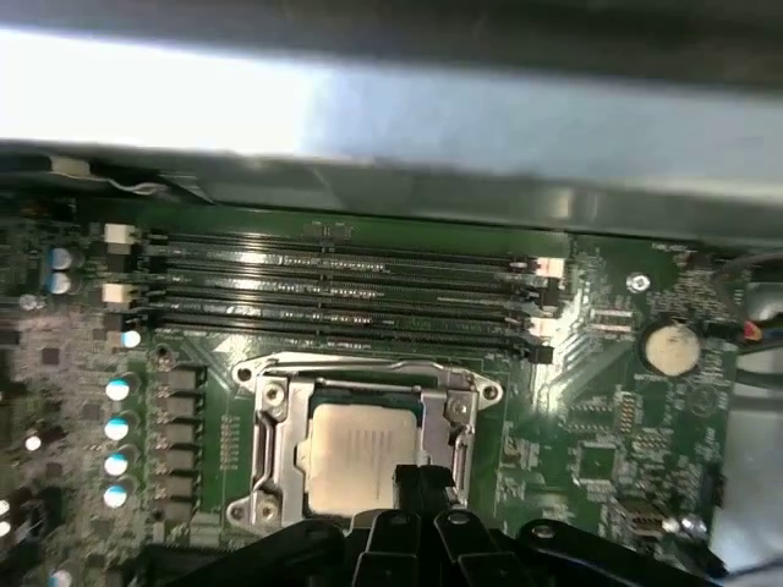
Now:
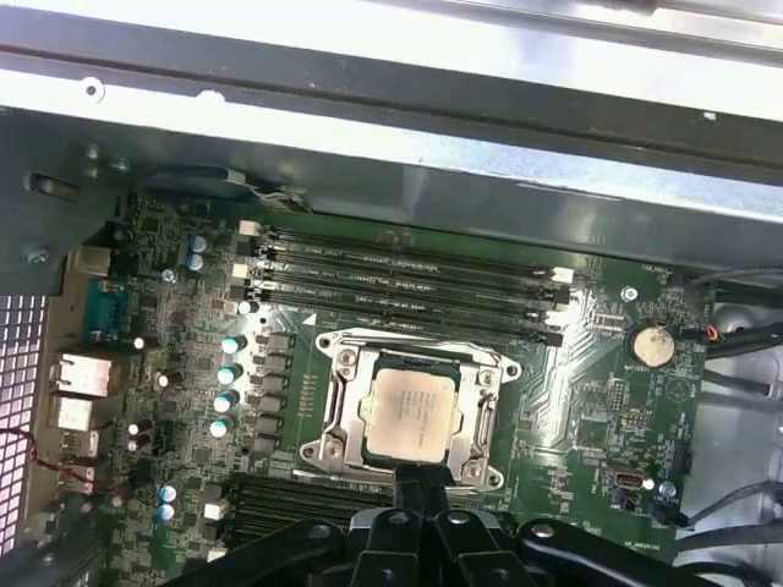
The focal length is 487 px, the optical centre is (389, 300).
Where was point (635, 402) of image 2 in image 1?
[650, 420]
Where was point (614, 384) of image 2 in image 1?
[623, 400]
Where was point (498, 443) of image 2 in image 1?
[478, 484]
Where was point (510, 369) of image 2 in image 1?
[488, 391]
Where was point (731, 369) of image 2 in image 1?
[769, 366]
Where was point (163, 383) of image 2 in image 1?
[33, 446]
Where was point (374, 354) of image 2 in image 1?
[309, 385]
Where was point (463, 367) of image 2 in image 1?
[425, 395]
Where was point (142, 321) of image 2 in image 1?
[5, 363]
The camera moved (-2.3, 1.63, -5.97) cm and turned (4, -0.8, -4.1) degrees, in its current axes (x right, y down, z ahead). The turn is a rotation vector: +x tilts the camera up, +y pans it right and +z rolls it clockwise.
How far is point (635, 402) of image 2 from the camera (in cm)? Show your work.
Match in image 1: (650, 420)
Lens distortion: small
With the camera's turn undone = (650, 420) rotated by (-4, 0.8, 4.1) degrees = (654, 477)
Shift in y = 477 - 402 = 75 px
Pixels from centre = 477 - 300 = 177 px
Depth = (focal length * move down - pixels from centre * move ahead) / shift = (487 * 1.63 - 177 * (-5.97)) / 75 = (793.81 - (-1056.69)) / 75 = 1850.5 / 75 = 24.7 cm
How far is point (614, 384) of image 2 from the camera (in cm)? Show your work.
Match in image 1: (623, 400)
Lens distortion: small
With the camera's turn undone = (623, 400) rotated by (-4, 0.8, 4.1) degrees = (627, 454)
Shift in y = 454 - 384 = 70 px
Pixels from centre = 454 - 300 = 154 px
Depth = (focal length * move down - pixels from centre * move ahead) / shift = (487 * 1.63 - 154 * (-5.97)) / 70 = (793.81 - (-919.38)) / 70 = 1713.19 / 70 = 24.5 cm
